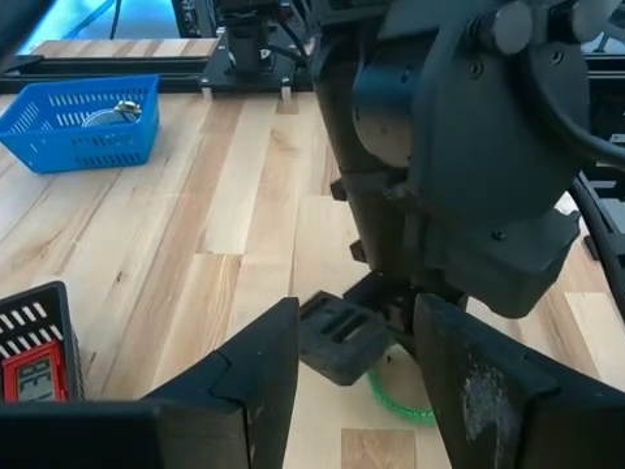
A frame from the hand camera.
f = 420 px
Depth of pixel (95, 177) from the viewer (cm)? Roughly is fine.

approximately 46 cm

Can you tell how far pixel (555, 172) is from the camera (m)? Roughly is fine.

approximately 0.14 m

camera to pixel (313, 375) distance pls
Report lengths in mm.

approximately 292 mm

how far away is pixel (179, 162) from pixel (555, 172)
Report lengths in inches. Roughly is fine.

approximately 16 in

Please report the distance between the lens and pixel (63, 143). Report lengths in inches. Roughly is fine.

approximately 17 in

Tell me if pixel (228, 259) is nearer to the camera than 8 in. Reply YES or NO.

NO

